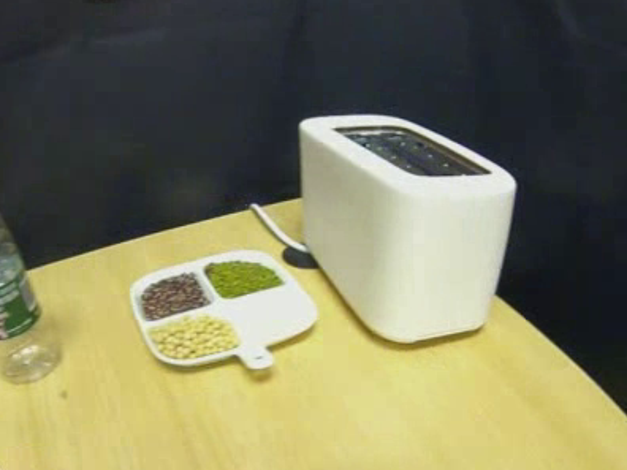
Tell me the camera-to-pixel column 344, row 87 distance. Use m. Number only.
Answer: 0.724
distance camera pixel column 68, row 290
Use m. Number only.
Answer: 0.511
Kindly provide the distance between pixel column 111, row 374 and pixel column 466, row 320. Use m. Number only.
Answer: 0.313
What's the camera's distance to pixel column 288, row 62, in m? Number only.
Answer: 0.674
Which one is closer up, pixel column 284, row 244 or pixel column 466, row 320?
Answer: pixel column 466, row 320
